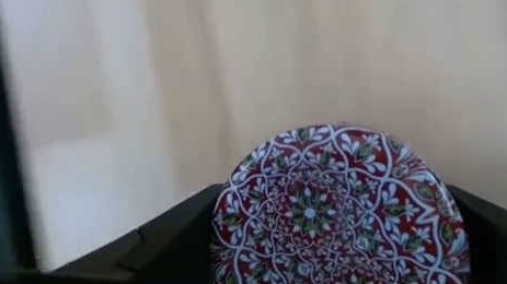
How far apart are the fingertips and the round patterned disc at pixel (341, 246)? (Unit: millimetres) 32 mm
